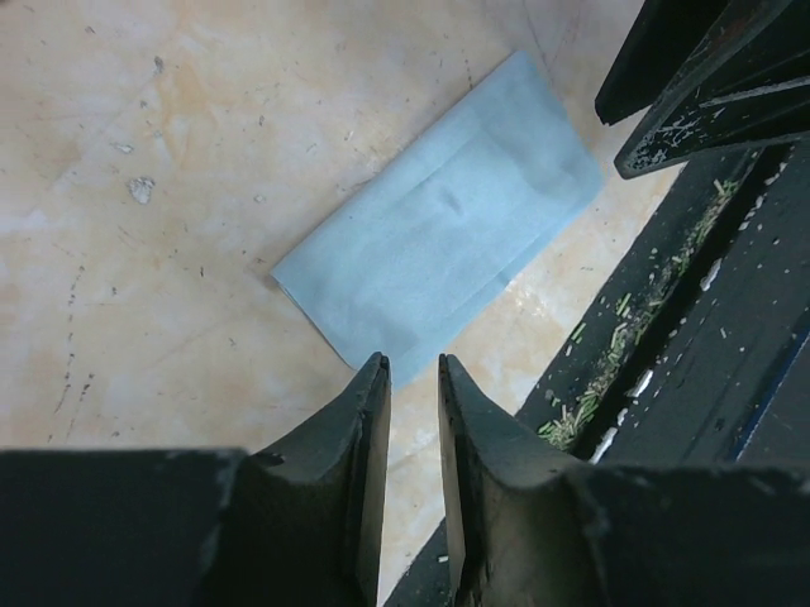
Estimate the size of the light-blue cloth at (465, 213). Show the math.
Physical span: about 13.7 cm
Edges: (326, 338), (568, 122)
Apparent span = sqrt((568 - 326)^2 + (338 - 122)^2) = 324 px
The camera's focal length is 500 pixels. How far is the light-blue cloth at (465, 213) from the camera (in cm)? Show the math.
Depth = focal length * physical span / apparent span = 500 * 13.7 / 324 = 21.1 cm
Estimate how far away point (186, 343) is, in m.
0.172
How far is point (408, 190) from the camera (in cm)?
19.1
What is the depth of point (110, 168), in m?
0.165
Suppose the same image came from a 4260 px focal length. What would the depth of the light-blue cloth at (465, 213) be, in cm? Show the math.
Depth = focal length * physical span / apparent span = 4260 * 13.7 / 324 = 180.1 cm
